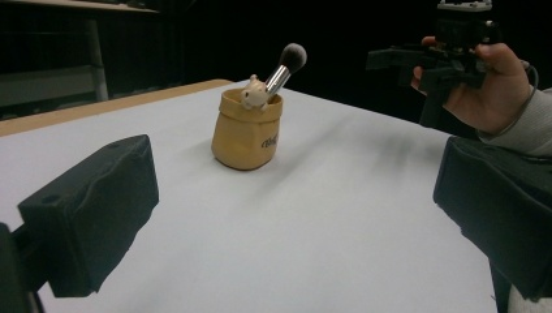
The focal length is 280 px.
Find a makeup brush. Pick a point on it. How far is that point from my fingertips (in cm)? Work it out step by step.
Where the fingertips would meet: at (288, 144), depth: about 10.8 cm
Makeup brush: at (287, 63), depth: about 31.3 cm
Ahead = object depth - fingertip depth = 31.3 - 10.8 = 20.5 cm
Right of the fingertips: about 0.7 cm
Down from the fingertips: about -9.9 cm
Straight-line distance = sqrt(ahead^2 + right^2 + down^2) = sqrt(20.5^2 + 0.7^2 + (-9.9)^2) = 22.8 cm
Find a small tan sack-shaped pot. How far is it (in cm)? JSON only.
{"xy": [248, 133], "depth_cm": 31.1}
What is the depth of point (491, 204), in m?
0.069
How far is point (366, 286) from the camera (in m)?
0.209
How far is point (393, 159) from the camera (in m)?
0.422
